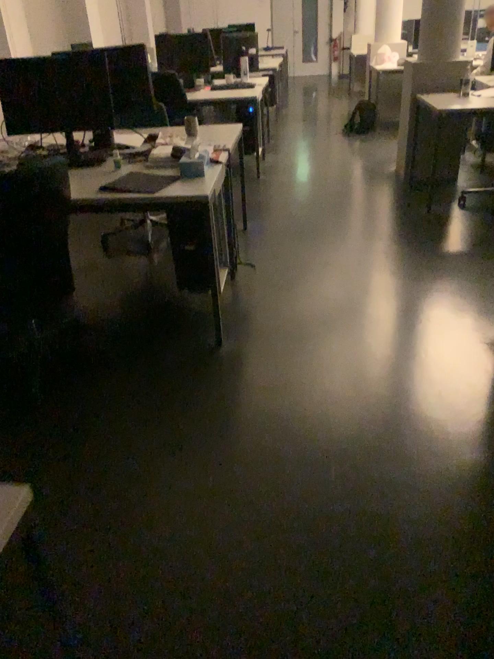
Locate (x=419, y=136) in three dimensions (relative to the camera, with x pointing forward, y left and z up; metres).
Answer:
(4.56, -1.46, 1.56)

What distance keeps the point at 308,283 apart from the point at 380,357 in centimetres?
86

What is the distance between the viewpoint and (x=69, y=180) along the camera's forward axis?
261 cm

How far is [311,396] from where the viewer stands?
222 cm

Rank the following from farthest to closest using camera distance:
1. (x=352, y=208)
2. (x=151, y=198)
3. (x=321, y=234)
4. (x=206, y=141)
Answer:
(x=352, y=208), (x=321, y=234), (x=206, y=141), (x=151, y=198)

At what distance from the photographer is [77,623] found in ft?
4.68

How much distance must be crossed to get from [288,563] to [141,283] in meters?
2.11

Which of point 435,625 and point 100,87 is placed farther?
point 100,87

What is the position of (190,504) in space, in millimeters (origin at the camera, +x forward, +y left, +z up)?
(1753, 179, -588)

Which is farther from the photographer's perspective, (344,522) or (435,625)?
(344,522)

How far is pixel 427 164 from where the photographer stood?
4.52 m

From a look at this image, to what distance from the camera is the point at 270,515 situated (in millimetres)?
1699

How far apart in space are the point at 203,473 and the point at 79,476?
434mm

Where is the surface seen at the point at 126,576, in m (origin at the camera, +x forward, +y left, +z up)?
(1.53, 0.34, -0.72)

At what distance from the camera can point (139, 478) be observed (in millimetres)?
1865

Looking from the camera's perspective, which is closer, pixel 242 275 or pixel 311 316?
pixel 311 316

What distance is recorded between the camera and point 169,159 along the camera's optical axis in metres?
2.77

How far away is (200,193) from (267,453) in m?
1.16

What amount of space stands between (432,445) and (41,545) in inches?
52.6

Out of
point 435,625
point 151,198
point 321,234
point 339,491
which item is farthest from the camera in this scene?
point 321,234

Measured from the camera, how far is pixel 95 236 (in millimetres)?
4074

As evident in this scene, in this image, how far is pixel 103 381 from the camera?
7.89 feet

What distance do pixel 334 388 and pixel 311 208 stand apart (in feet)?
8.08
